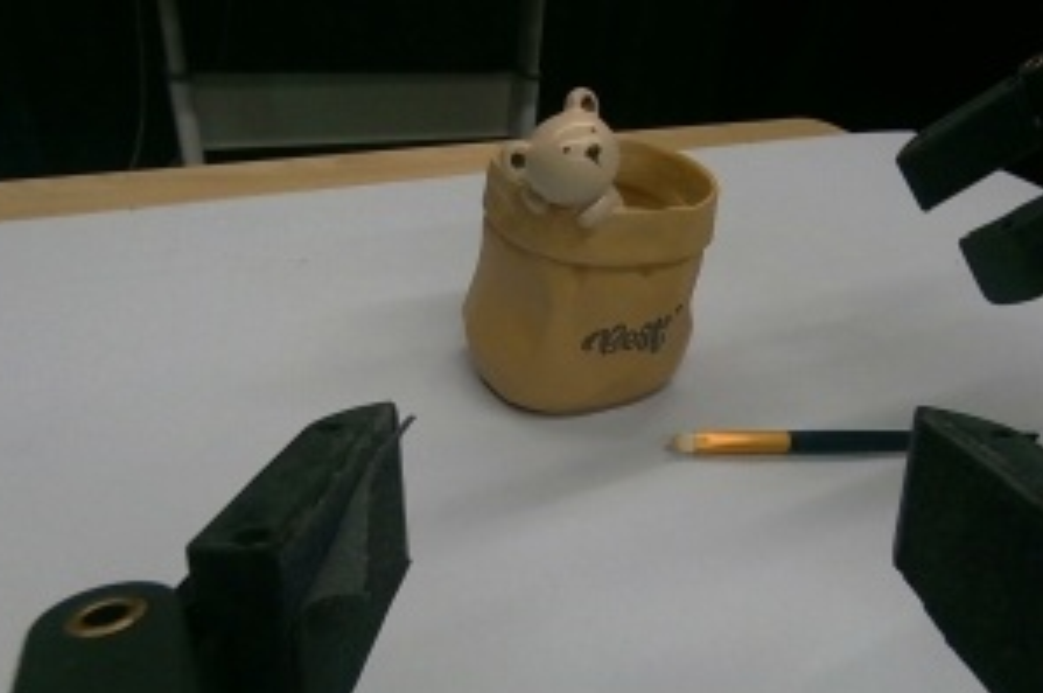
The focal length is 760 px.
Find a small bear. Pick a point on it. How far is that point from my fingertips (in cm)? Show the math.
Where the fingertips would meet: at (647, 464), depth ≈ 11.2 cm
Small bear: at (565, 159), depth ≈ 21.0 cm
Forward = object depth − fingertip depth = 21.0 − 11.2 = 9.8 cm
Right of the fingertips ≈ -1.3 cm
Down from the fingertips ≈ -7.9 cm
Total distance = √(forward² + right² + down²) = √(9.8² + (-1.3)² + (-7.9)²) = 12.7 cm
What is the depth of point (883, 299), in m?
0.380
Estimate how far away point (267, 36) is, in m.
1.454
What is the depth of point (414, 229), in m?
0.378
